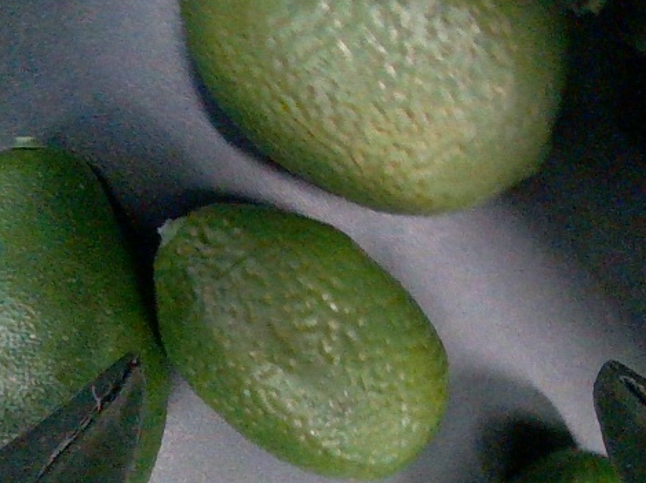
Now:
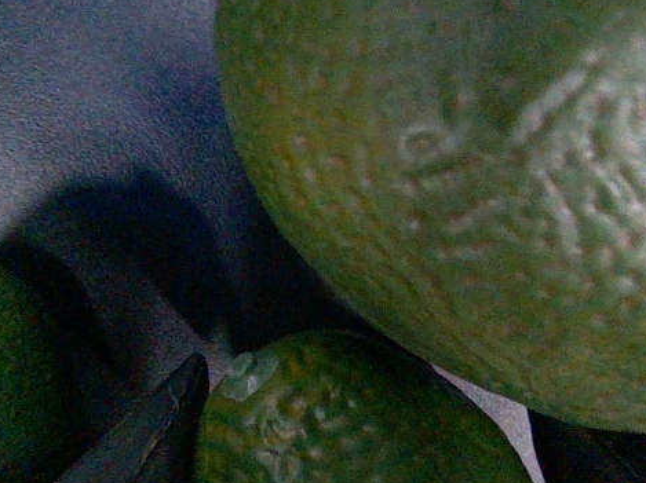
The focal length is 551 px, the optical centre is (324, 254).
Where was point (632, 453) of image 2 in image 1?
on the gripper
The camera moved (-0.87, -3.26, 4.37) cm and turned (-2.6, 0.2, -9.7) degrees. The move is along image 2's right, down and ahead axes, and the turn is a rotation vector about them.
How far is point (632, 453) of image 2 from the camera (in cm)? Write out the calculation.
Same point in image 1: it moves with the camera, so can't triangulate
Estimated depth: about 7.2 cm
